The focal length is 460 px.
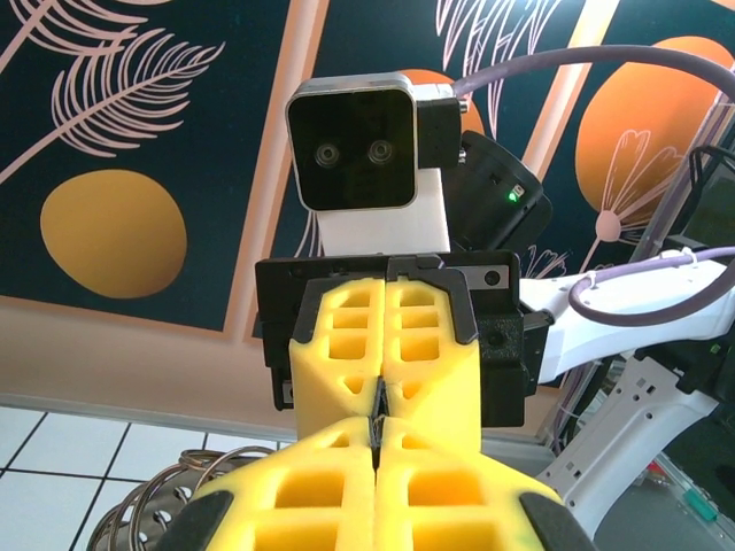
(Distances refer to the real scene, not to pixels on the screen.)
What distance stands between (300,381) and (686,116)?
756 mm

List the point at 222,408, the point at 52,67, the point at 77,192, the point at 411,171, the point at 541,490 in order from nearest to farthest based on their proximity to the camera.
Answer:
the point at 541,490 → the point at 411,171 → the point at 52,67 → the point at 77,192 → the point at 222,408

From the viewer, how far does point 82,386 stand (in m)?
0.658

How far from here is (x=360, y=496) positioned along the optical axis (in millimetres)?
63

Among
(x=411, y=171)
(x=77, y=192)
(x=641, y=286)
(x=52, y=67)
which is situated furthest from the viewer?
(x=77, y=192)

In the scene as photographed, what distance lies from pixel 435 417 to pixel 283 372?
98 millimetres

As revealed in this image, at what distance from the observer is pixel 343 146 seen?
0.505 ft

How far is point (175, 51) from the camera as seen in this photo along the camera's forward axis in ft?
1.695

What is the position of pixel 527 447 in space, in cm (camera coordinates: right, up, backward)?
(29.2, -30.4, -81.3)

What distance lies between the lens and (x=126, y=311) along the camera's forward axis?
0.634 m

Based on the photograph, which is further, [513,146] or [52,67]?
[513,146]

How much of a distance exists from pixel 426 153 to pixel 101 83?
517 millimetres

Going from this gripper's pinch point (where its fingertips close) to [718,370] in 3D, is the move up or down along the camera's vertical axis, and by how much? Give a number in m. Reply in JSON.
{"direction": "down", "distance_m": 0.040}

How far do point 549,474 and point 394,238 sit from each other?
39.4 centimetres

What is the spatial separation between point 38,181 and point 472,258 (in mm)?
588

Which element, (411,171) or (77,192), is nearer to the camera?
(411,171)

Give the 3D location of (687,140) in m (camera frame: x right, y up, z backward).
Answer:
(0.473, 0.202, -0.660)

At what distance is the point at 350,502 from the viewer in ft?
0.203

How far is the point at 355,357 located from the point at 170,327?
23.45 inches

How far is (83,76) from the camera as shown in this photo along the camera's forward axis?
51.3 centimetres

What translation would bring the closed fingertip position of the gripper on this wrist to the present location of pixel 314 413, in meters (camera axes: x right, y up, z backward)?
(-0.014, 0.000, -0.020)

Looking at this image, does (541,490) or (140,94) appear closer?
(541,490)

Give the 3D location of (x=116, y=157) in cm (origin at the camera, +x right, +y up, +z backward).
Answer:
(-30.5, 14.7, -55.3)

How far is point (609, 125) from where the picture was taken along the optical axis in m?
0.632

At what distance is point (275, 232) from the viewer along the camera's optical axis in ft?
2.043

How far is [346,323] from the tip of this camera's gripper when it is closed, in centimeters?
4.5

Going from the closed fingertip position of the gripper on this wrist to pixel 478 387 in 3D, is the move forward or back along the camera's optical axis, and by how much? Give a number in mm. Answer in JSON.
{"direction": "forward", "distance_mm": 23}
